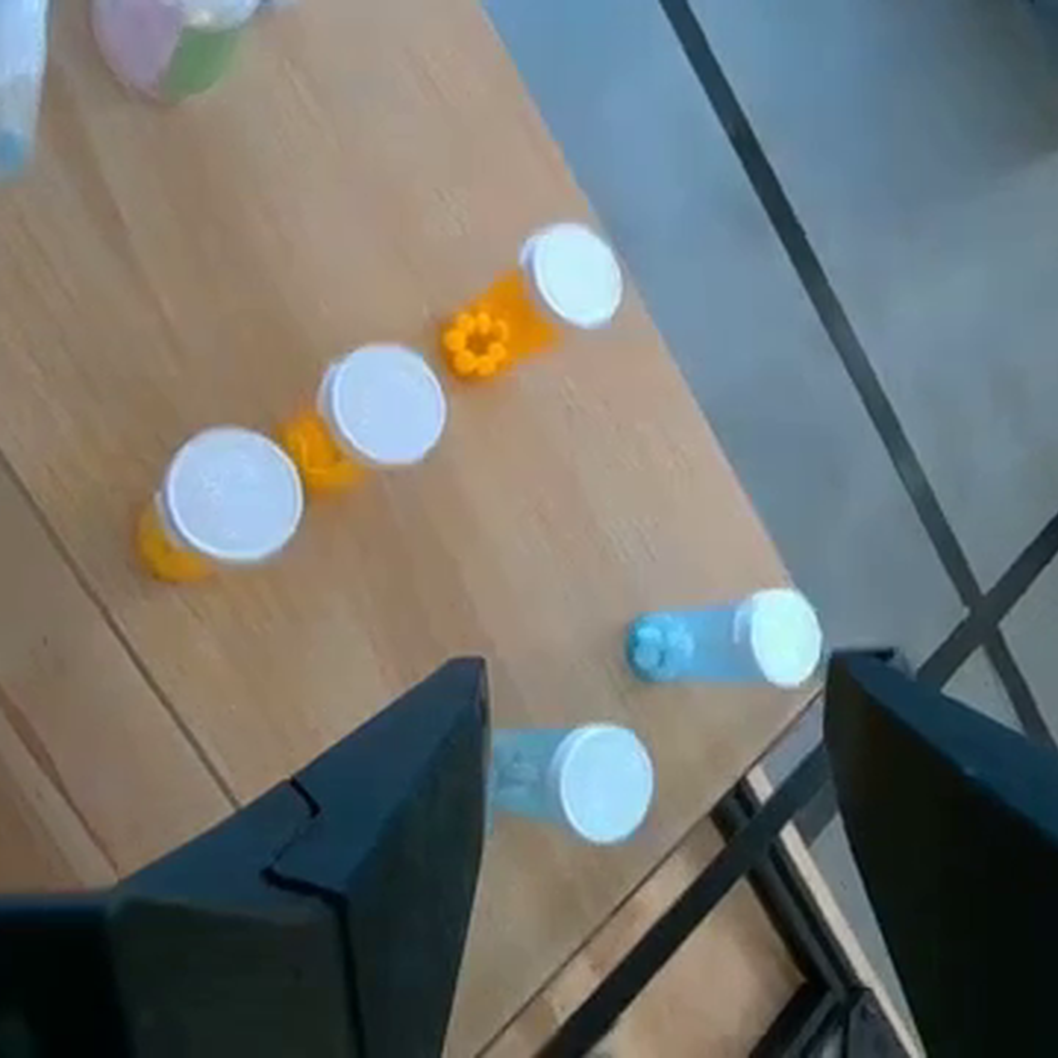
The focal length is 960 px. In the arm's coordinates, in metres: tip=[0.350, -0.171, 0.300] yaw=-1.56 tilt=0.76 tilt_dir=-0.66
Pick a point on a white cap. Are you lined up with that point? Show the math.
White cap: at (233, 486)
Going straight down, the gripper lands at: (300, 711)
Gap right in the picture ~ -0.033 m
Gap up in the picture ~ 0.041 m
Picture right, in the arm's axes = (cos(yaw), sin(yaw)) = (cos(-1.56), sin(-1.56)) = (0.011, -1.000)
Picture up, in the arm's axes = (-sin(yaw), cos(yaw)) = (1.000, 0.011)
Move = gap right * picture right + gap up * picture up = -0.033 * (0.011, -1.000) + 0.041 * (1.000, 0.011) = (0.041, 0.033) m
New position = tip + move = (0.350, -0.171) + (0.041, 0.033) = (0.391, -0.138) m
Distance to move = sqrt(0.041**2 + 0.033**2) = 0.053 m
Lined up (within 0.02 m)? 0.053 >= 0.02, so no
